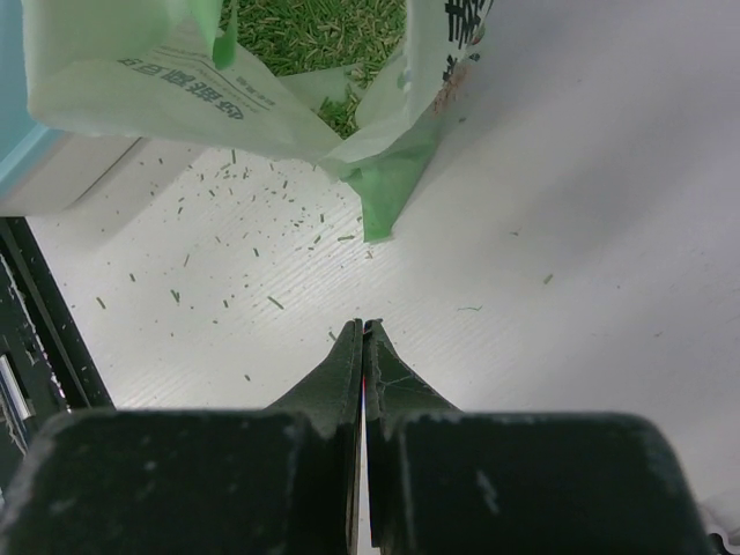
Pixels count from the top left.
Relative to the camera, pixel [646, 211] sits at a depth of 11 in.
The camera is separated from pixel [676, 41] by 11 in.
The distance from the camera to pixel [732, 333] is 10 in.
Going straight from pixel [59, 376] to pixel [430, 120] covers 16 in.
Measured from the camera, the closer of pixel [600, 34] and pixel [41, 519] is pixel [41, 519].
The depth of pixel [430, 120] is 12 in.
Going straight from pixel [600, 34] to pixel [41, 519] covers 14 in.
